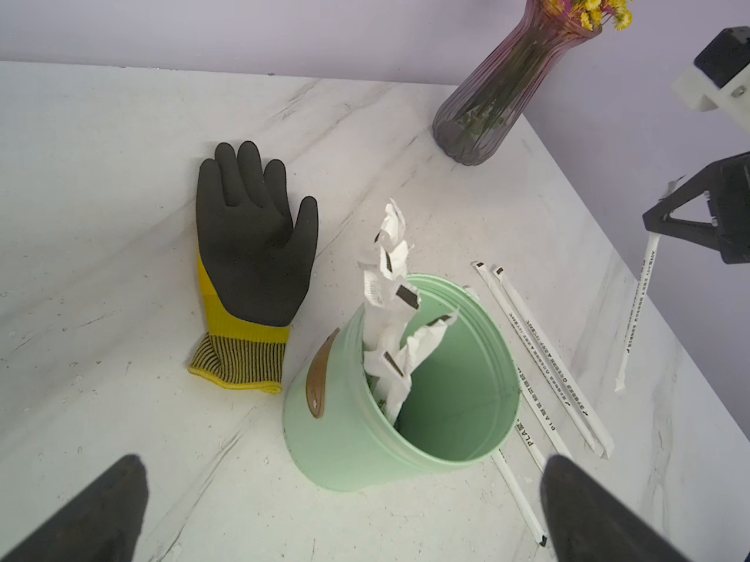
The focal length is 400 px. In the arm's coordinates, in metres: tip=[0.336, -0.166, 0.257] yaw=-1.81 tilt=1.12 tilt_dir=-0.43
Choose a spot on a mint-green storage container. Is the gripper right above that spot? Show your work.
Mint-green storage container: at (344, 451)
Spot straight below the gripper: (220, 528)
Gap right in the picture ≈ 0.055 m
Gap up in the picture ≈ 0.034 m
Picture right, in the arm's axes = (cos(yaw), sin(yaw)) = (cos(-1.81), sin(-1.81)) = (-0.237, -0.972)
Picture up, in the arm's axes = (-sin(yaw), cos(yaw)) = (0.972, -0.237)
Move = gap right * picture right + gap up * picture up = 0.055 * (-0.237, -0.972) + 0.034 * (0.972, -0.237) = (0.020, -0.062) m
Goal = tip + move = (0.336, -0.166) + (0.020, -0.062) = (0.356, -0.228) m
Length of the move = sqrt(0.020^2 + (-0.062)^2) = 0.065 m
Lined up (within 0.02 m)? 0.065 >= 0.02, so no
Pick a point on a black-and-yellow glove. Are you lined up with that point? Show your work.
Black-and-yellow glove: at (250, 248)
Spot straight below the gripper: (220, 528)
Gap right in the picture ≈ -0.013 m, after correcting for the viewing angle (in raw pixels, the point is right of the landing spot)
Gap up in the picture ≈ 0.204 m
Picture right, in the arm's axes = (cos(yaw), sin(yaw)) = (cos(-1.81), sin(-1.81)) = (-0.237, -0.972)
Picture up, in the arm's axes = (-sin(yaw), cos(yaw)) = (0.972, -0.237)
Move = gap right * picture right + gap up * picture up = -0.013 * (-0.237, -0.972) + 0.204 * (0.972, -0.237) = (0.201, -0.036) m
Goal = tip + move = (0.336, -0.166) + (0.201, -0.036) = (0.537, -0.202) m
Length of the move = sqrt(0.201^2 + (-0.036)^2) = 0.204 m
Lined up (within 0.02 m)? 0.204 >= 0.02, so no
